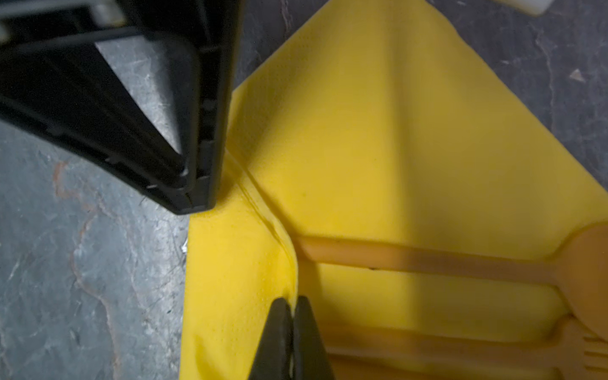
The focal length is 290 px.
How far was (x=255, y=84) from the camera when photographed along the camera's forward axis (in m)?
0.111

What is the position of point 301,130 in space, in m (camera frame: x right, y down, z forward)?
(-0.001, -0.023, 0.112)

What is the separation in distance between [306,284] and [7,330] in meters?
0.116

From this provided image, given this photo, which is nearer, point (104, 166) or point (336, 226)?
point (104, 166)

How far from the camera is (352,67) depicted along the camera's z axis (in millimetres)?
113

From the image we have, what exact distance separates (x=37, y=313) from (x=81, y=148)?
0.269ft

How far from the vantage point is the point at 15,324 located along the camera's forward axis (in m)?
0.111

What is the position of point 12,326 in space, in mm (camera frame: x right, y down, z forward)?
(-112, 49, 111)

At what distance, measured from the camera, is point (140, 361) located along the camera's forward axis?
0.372 feet

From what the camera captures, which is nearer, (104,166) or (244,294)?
(104,166)

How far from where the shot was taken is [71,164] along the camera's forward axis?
110mm

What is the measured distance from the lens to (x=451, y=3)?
0.115m

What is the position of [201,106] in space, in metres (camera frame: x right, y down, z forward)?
(-0.025, -0.019, 0.066)

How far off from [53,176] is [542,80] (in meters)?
0.202

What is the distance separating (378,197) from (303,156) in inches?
1.29

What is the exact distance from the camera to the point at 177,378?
4.49 inches

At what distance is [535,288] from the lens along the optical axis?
0.117 m

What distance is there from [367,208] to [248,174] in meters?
0.048

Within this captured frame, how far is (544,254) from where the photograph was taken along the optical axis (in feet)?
0.381

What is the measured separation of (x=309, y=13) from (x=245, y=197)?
76 mm
